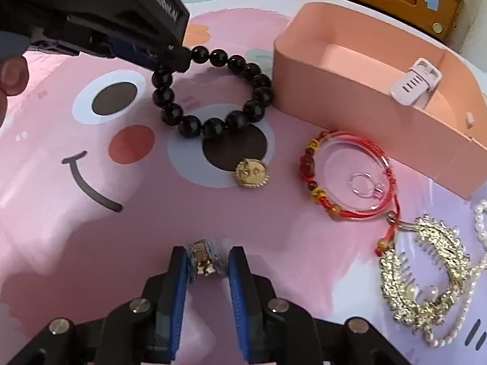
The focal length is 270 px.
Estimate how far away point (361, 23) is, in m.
0.18
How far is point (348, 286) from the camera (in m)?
0.12
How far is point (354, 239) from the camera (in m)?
0.13
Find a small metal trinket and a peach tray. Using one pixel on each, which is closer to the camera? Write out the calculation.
Small metal trinket: pixel (250, 170), depth ≈ 15.1 cm
Peach tray: pixel (340, 60), depth ≈ 20.5 cm
Compare the depths: 15.1 < 20.5
Answer: small metal trinket
